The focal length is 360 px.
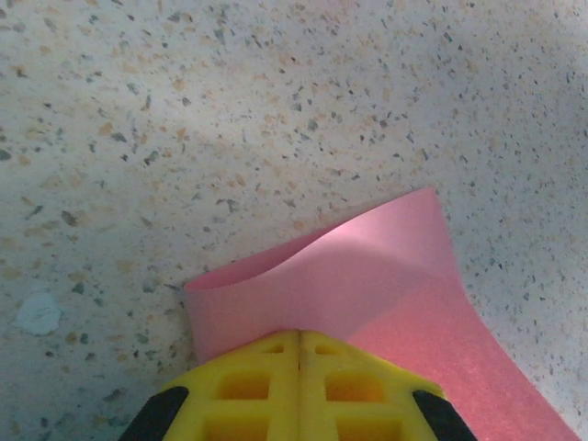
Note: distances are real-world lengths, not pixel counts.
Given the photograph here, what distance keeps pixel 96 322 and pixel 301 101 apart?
0.080 metres

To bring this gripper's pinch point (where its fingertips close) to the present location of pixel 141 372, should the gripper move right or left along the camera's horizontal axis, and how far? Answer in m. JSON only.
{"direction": "left", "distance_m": 0.035}

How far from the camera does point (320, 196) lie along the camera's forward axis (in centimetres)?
10.7

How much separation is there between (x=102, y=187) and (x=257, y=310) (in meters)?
0.047

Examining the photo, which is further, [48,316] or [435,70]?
[435,70]

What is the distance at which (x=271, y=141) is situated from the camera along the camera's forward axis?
0.333ft

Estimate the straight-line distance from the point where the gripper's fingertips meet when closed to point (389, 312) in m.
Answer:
0.036

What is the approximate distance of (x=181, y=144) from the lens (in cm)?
8.9

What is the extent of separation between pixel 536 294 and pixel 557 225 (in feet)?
0.129

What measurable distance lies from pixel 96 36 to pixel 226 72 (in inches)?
1.25

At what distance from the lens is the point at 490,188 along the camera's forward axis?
14.8 centimetres

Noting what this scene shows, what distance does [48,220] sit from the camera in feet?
0.242

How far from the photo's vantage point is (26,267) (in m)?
0.071

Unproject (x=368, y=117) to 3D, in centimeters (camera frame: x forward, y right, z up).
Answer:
(12.0, 2.5, 3.5)

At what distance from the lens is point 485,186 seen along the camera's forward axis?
14.6 cm

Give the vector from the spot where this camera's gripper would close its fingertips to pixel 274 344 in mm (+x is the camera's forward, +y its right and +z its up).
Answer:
(-10, -6, 6)

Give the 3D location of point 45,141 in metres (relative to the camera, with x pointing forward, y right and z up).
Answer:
(0.075, -0.053, 0.017)

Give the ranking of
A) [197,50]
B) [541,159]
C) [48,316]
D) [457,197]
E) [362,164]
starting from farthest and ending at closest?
1. [541,159]
2. [457,197]
3. [362,164]
4. [197,50]
5. [48,316]

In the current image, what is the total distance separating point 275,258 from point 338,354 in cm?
3.1

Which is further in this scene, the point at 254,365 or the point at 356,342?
the point at 356,342

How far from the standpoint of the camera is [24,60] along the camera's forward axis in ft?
0.248

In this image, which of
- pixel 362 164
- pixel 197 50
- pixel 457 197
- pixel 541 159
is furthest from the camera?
pixel 541 159

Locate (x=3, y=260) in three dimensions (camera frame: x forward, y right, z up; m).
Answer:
(0.070, -0.057, -0.008)

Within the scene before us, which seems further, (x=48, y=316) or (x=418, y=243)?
(x=418, y=243)

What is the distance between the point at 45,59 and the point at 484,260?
15.3 cm

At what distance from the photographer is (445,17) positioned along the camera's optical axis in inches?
5.83

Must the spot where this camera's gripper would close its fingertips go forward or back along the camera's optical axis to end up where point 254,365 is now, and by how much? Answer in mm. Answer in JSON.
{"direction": "back", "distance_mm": 20}
